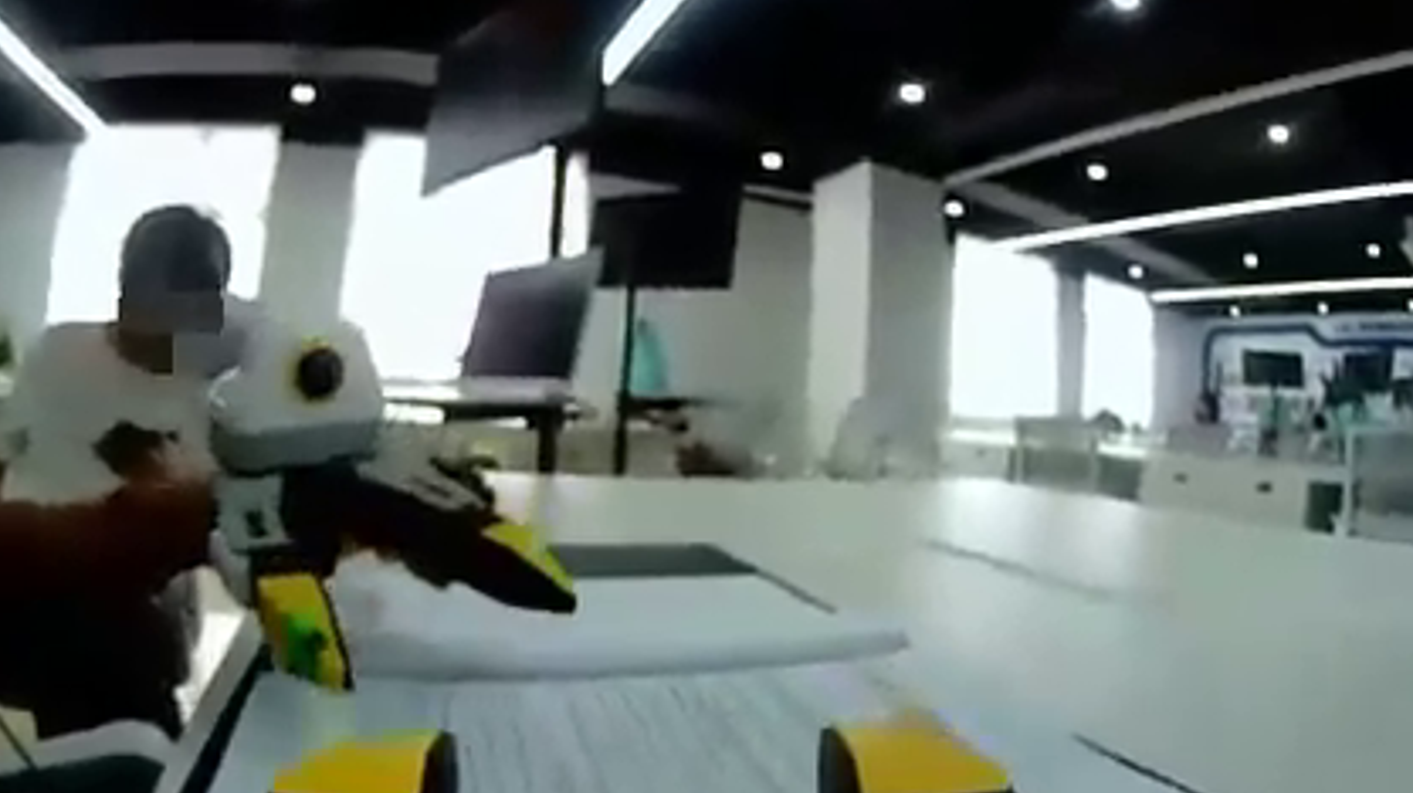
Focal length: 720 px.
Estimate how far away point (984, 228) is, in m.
5.480
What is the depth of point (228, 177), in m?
4.257
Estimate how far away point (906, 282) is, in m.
4.758
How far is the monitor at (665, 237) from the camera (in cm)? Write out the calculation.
Real size ≈ 31.7 cm
Edge pixels: (665, 194), (665, 286)
Size in pixels = 286 - 194 = 92 px
Distance from the camera = focal length * real size / size in pixels = 720 * 31.7 / 92 = 248.1 cm
